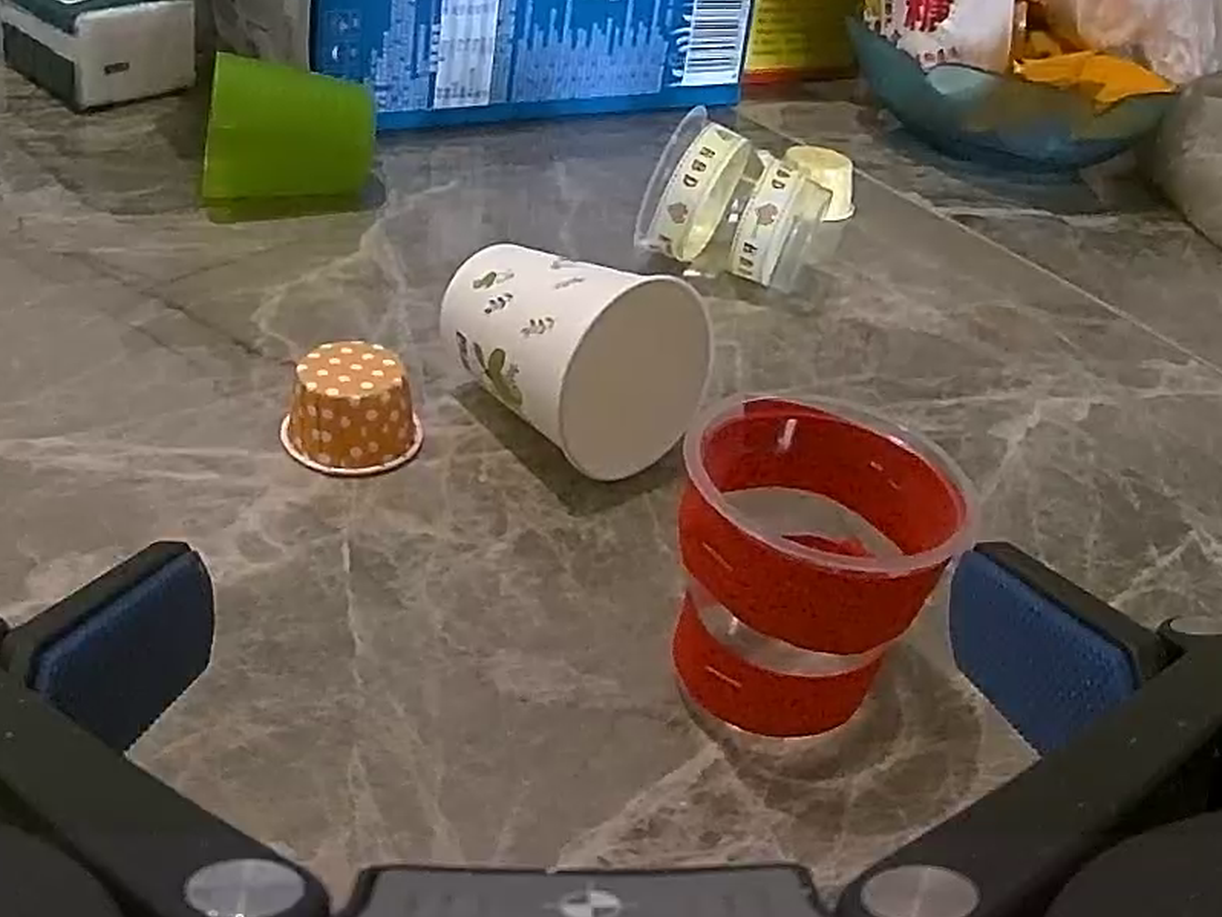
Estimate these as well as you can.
**Question:** Where, left or right, would the green cup at (287, 130) be in a left-right mirrored copy of the picture?
1: right 2: left
**Answer:** 1: right

**Question:** Which side of the white paper cup at (579, 351) would I tap, right or left as seen in the image, to move it farther from the green cup at (287, 130)?
1: right 2: left
**Answer:** 2: left

